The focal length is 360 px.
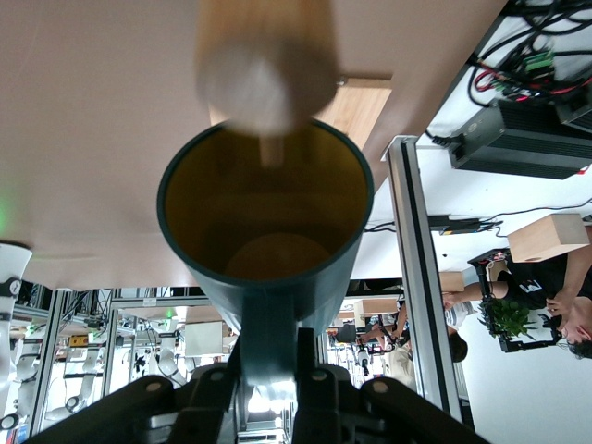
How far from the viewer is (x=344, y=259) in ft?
0.411

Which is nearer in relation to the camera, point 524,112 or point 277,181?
point 277,181

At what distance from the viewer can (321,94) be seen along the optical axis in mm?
155

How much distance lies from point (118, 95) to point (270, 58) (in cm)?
40.9

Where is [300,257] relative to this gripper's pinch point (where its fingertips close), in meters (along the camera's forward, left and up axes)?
(0.040, -0.011, 0.044)

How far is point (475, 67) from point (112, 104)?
48.3 centimetres

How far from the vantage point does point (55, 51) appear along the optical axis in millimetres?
399

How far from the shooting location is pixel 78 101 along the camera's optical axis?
47.5cm

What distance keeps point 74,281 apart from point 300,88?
1.676 m

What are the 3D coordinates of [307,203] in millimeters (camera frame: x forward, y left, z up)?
(190, -5, 12)

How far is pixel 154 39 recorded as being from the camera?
39.0 cm

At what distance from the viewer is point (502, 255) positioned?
1394 millimetres

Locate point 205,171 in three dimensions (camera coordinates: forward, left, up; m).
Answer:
(0.162, 0.042, 0.025)

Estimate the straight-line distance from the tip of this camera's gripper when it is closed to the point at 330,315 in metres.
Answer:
0.032

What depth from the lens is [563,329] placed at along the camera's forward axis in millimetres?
1388

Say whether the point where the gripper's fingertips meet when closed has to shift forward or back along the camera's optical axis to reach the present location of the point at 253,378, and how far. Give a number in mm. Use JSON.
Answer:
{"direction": "back", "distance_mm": 44}

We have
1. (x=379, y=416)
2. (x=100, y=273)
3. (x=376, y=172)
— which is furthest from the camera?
(x=100, y=273)

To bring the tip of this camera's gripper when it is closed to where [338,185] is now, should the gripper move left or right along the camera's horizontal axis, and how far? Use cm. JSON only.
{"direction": "right", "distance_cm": 2.8}

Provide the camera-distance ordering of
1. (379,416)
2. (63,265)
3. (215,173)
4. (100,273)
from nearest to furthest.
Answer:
(379,416) < (215,173) < (63,265) < (100,273)

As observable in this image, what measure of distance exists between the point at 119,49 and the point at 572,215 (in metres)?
1.179

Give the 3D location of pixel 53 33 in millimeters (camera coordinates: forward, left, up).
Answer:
(377, 260, 204)

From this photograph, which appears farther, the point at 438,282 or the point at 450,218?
the point at 450,218

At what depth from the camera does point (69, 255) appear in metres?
1.135

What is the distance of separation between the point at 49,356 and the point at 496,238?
7.014ft

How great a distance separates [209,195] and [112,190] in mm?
651

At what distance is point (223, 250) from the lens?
0.644ft

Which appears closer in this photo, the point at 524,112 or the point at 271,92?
the point at 271,92
